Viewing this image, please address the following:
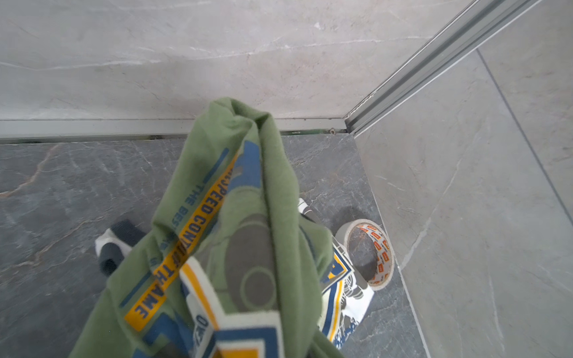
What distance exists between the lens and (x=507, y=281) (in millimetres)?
310

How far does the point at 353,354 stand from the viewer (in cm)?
29.0

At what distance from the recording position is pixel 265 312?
0.06m

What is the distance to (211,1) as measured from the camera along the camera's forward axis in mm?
173

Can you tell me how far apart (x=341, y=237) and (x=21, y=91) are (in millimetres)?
375

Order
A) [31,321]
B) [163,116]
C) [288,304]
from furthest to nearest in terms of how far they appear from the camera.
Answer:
[163,116], [31,321], [288,304]

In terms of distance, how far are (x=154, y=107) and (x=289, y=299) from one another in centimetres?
27.8

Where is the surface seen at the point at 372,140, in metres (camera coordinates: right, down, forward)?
(0.165, -0.069, 0.451)

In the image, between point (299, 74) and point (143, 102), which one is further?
point (299, 74)

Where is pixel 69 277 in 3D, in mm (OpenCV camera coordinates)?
(-196, 83, 187)

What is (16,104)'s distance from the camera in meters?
0.20

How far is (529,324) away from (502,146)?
0.686 feet

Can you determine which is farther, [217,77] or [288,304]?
[217,77]

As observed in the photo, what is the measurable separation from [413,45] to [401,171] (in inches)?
7.27

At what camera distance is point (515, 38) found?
0.27 metres

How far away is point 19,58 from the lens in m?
0.17

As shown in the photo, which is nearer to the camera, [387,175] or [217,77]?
[217,77]

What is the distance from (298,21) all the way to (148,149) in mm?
204

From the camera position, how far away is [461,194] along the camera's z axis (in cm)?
34.1

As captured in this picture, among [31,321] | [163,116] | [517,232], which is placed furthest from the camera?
[517,232]

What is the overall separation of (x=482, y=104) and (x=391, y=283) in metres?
0.26

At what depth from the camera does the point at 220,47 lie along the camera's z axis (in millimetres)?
213

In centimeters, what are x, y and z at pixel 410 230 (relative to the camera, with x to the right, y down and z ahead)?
(21.7, 8.6, 40.9)
